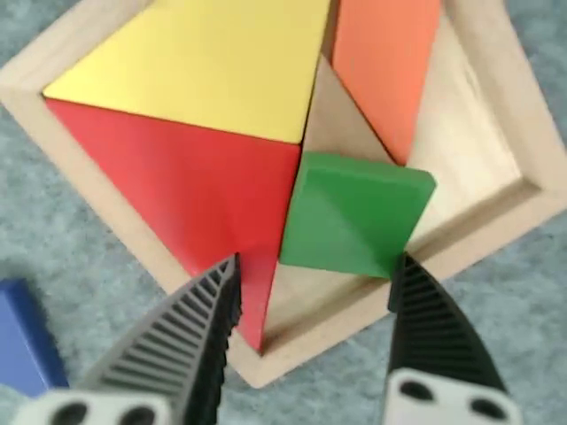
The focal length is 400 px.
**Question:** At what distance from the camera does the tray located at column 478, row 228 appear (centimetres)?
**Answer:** 12.5 cm

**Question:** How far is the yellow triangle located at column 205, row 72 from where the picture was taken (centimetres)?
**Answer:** 10.5 cm

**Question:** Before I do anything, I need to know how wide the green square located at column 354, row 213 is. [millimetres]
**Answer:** 36 mm

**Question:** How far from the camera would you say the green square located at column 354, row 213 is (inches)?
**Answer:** 4.4 in

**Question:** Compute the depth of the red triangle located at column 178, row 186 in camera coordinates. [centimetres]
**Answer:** 11.4 cm

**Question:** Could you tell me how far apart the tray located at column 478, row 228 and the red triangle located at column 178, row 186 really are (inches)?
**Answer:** 3.6 in

